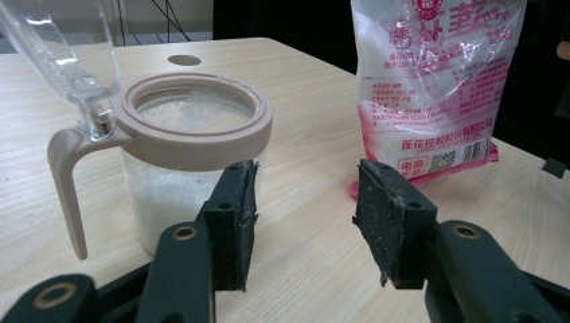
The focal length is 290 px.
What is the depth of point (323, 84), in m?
0.478
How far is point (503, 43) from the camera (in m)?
0.222
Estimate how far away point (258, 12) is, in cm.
127.3
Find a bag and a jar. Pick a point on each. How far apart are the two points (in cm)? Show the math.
Bag: pixel (430, 86), depth ≈ 23.0 cm
Jar: pixel (191, 155), depth ≈ 12.4 cm
Gap in the image plane ≈ 16.6 cm
Depth gap = 23.0 − 12.4 = 10.6 cm
Total distance = √(gap in the image plane² + depth gap²) = √(16.6² + 10.6²) = 19.7 cm
